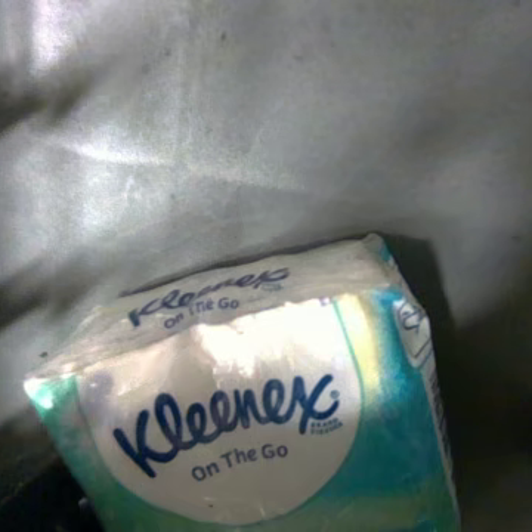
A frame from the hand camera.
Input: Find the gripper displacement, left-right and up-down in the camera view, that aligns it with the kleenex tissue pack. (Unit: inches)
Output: left 0.5in, then up 1.2in
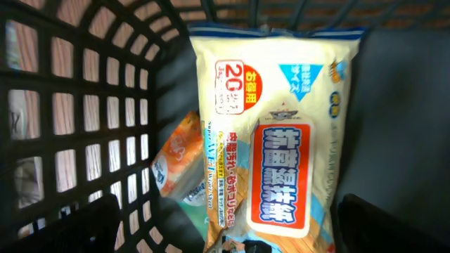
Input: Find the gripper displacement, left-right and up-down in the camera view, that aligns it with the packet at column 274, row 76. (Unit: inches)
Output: right 1.4in, then up 1.3in
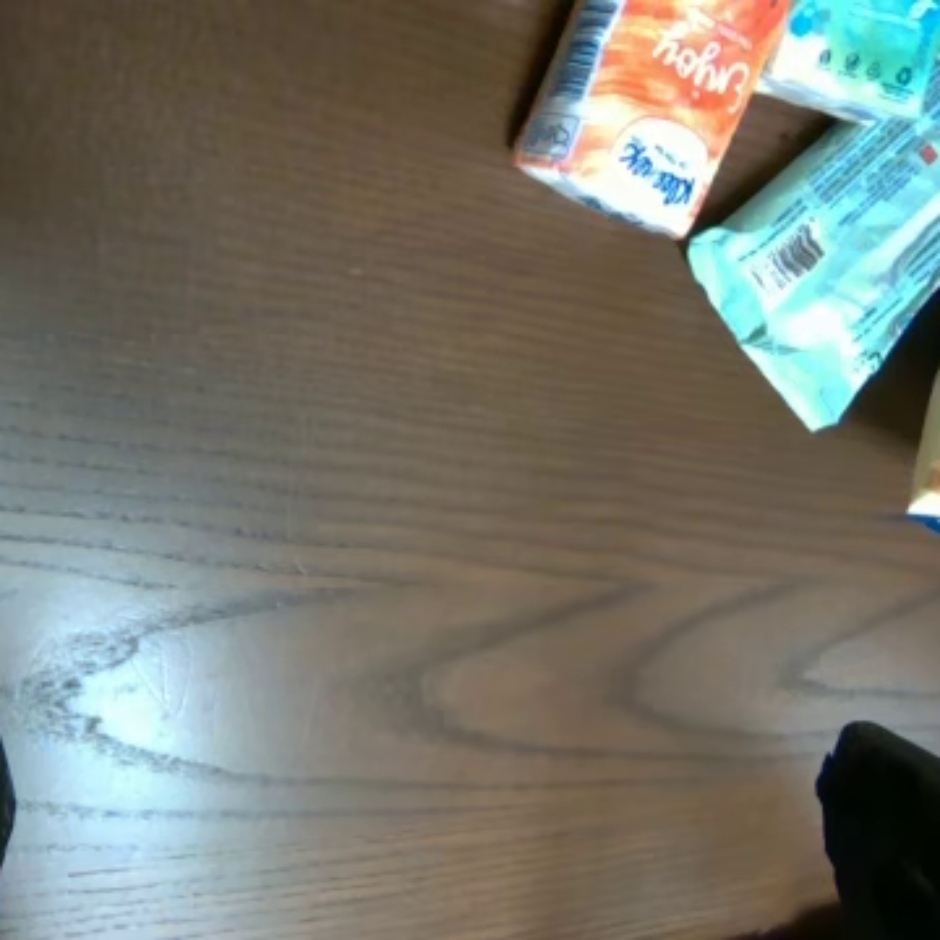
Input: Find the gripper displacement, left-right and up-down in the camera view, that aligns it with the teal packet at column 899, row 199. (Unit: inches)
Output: right 6.1in, then up 1.3in
